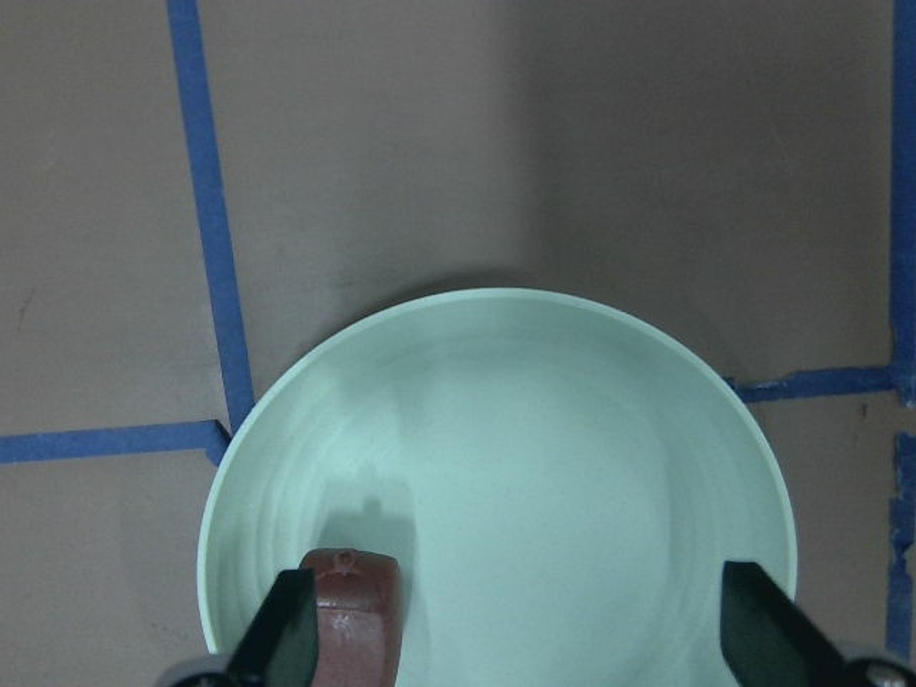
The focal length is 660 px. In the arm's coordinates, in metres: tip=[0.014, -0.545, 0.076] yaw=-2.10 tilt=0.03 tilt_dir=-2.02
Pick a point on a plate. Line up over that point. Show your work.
Plate: pixel (561, 475)
Spot straight below the gripper: (492, 483)
Gap right in the picture ~ 0.024 m
Gap up in the picture ~ 0.002 m
Picture right, in the arm's axes = (cos(yaw), sin(yaw)) = (cos(-2.10), sin(-2.10)) = (-0.505, -0.863)
Picture up, in the arm's axes = (-sin(yaw), cos(yaw)) = (0.863, -0.505)
Move = gap right * picture right + gap up * picture up = 0.024 * (-0.505, -0.863) + 0.002 * (0.863, -0.505) = (-0.010, -0.022) m
Goal = tip + move = (0.014, -0.545) + (-0.010, -0.022) = (0.004, -0.567) m
Length of the move = sqrt((-0.010)**2 + (-0.022)**2) = 0.024 m
Already lined up (within 0.02 m)? 0.024 >= 0.02, so no
